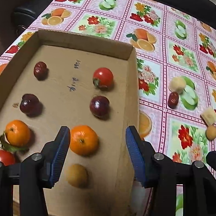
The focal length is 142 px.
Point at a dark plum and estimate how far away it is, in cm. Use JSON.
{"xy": [99, 105], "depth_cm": 18.8}
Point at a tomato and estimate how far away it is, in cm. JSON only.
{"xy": [103, 78], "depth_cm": 21.2}
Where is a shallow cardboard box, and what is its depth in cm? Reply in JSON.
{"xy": [128, 52], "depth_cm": 26.6}
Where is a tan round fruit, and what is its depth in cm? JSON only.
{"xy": [77, 174], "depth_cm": 13.5}
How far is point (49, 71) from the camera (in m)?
0.240
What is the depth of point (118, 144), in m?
0.182
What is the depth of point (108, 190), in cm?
14.5
